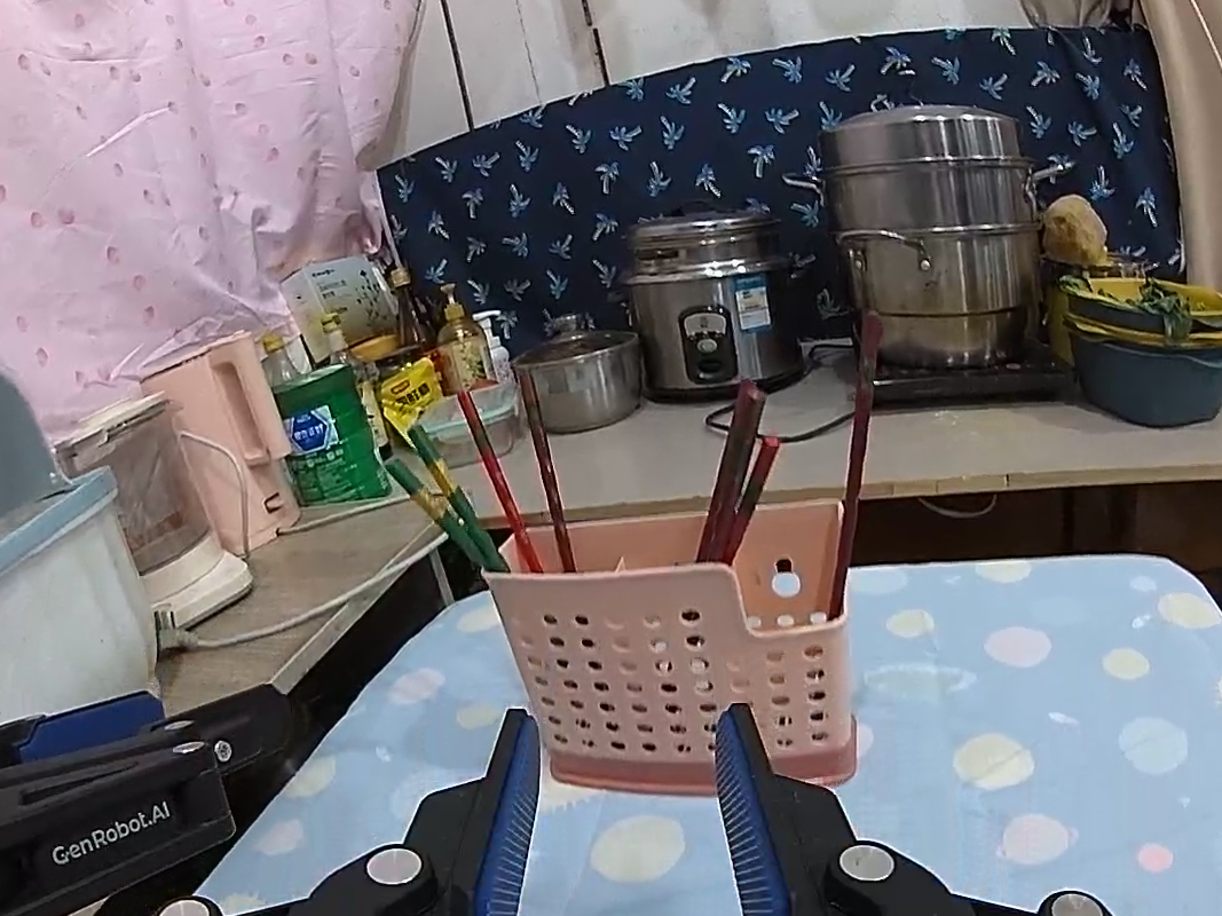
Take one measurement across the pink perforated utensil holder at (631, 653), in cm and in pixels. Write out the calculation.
Real size ≈ 15.7 cm
Opposite edges: (661, 517), (685, 793)
Size in the image = √((685 − 661)² + (793 − 517)²) = 277 px
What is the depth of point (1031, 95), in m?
0.836
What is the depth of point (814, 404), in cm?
89.0
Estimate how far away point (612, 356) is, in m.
0.947
